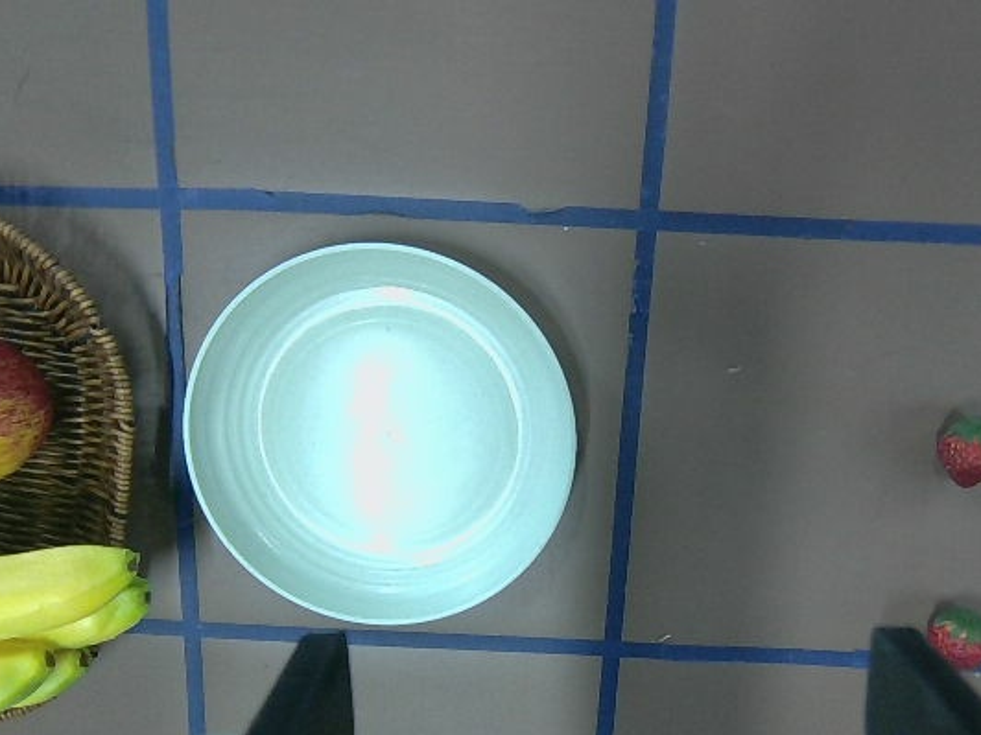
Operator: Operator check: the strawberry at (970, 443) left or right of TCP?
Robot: Right, as far as I can tell.
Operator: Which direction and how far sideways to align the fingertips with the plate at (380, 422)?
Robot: 10.4 centimetres left to line up with the plate.
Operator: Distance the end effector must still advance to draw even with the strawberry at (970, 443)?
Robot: It's 27.8 centimetres.
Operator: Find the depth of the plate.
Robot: 44.9 centimetres or so.
